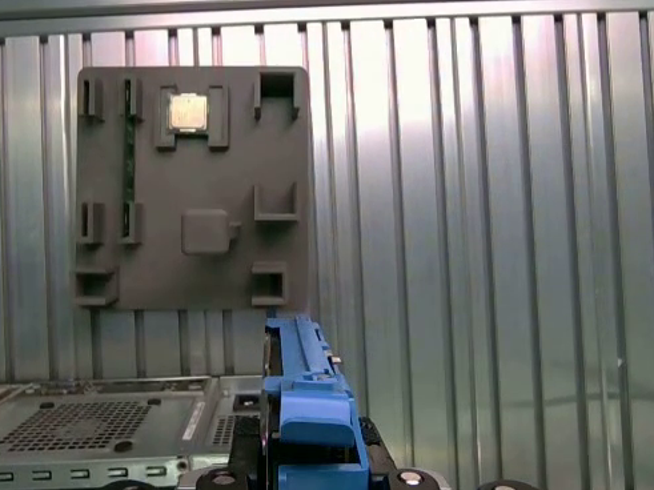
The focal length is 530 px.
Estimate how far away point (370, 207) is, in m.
0.477
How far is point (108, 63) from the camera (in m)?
0.478
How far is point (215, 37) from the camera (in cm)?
48.1
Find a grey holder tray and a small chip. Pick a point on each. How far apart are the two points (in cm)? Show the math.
Grey holder tray: pixel (193, 173), depth ≈ 46.7 cm
Small chip: pixel (188, 107), depth ≈ 45.9 cm
Offset across the image ≈ 5.8 cm
Depth offset = 46.7 - 45.9 = 0.8 cm
Distance = √(offset across the image² + depth offset²) = √(5.8² + 0.8²) = 5.9 cm
